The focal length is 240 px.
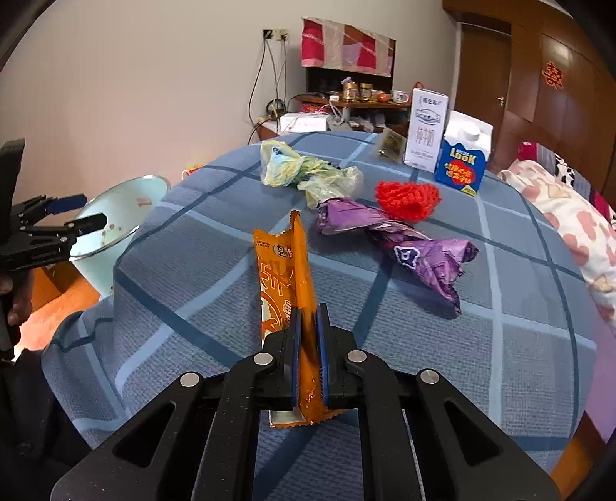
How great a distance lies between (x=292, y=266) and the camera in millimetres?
150

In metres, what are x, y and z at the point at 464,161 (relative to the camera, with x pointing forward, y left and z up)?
(0.265, -0.228, 0.131)

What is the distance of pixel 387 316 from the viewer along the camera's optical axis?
15.1 cm

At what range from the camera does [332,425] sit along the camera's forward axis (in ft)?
0.310

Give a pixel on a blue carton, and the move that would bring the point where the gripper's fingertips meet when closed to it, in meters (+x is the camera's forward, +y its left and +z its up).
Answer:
(464, 158), offset (0.133, -0.225, 0.171)

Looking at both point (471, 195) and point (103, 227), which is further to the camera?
point (471, 195)

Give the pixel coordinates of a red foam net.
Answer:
[408, 199]

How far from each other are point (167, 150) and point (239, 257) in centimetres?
134.0

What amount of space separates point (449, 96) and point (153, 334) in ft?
13.715

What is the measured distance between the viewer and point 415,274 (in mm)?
177

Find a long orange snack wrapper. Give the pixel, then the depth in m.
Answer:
(283,266), 0.150 m

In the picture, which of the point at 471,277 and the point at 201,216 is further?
the point at 201,216

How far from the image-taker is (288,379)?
70 mm

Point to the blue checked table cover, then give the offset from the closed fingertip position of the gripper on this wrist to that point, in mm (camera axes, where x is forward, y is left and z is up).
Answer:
(404, 328), offset (14, -66, -13)

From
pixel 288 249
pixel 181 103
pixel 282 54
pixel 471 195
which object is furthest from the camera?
pixel 282 54

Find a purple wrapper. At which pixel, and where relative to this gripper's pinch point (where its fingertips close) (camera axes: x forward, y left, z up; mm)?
(416, 247), offset (28, -79, 41)

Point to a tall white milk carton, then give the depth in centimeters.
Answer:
(426,129), 29.1 centimeters

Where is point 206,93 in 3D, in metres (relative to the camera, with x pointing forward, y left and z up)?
(1.068, 0.567, 0.923)

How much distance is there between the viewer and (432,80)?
7.101 ft

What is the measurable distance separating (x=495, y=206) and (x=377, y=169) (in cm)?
18.9

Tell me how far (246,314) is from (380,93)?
1744mm

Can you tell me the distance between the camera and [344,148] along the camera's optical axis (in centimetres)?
38.0

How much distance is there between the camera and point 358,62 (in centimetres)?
126.5
